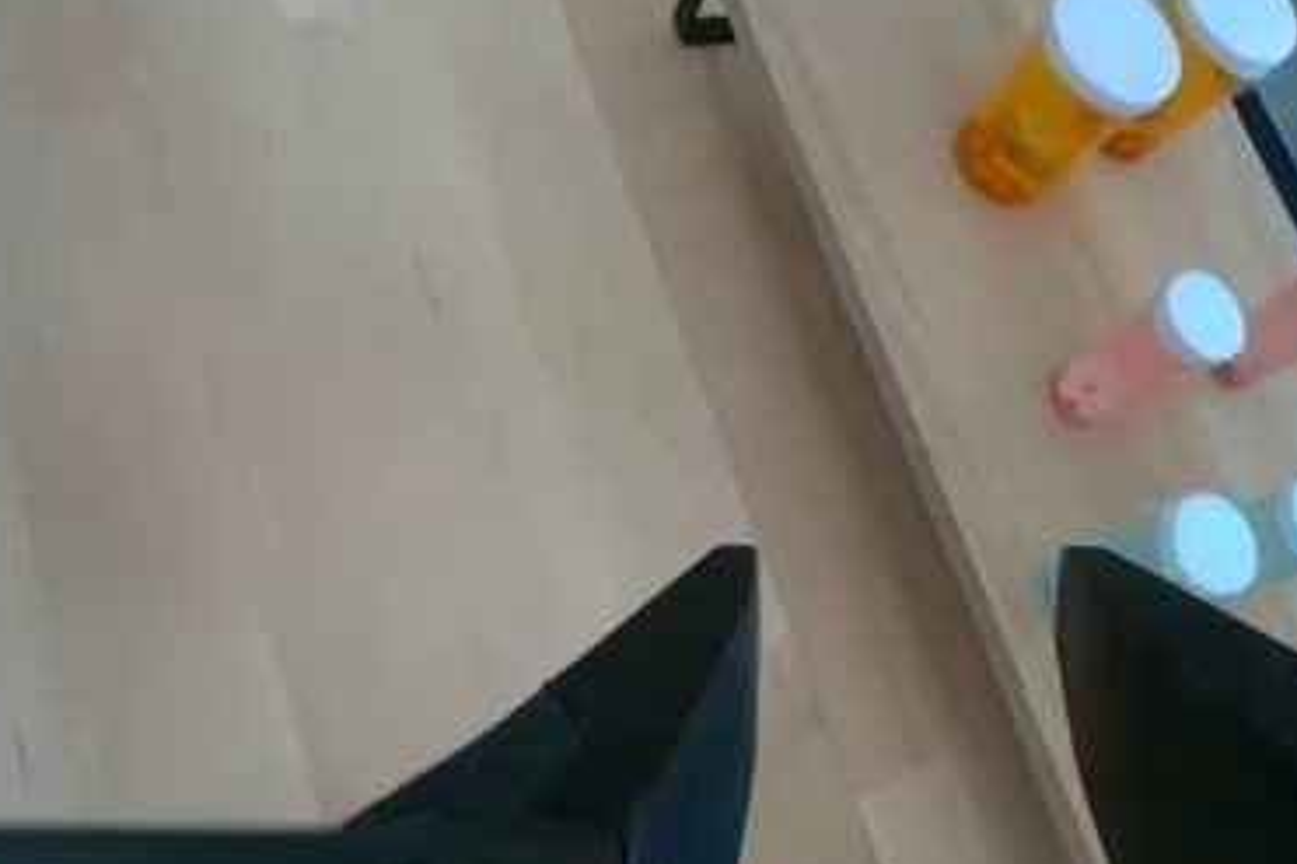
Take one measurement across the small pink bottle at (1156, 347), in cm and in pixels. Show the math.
True size ≈ 6.4 cm
Endpoints: (1061, 412), (1232, 297)
Size in pixels = sqrt((1232 - 1061)^2 + (412 - 297)^2) = 206 px
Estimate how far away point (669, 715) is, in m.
0.07
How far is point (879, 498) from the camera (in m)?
0.38
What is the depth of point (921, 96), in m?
0.39
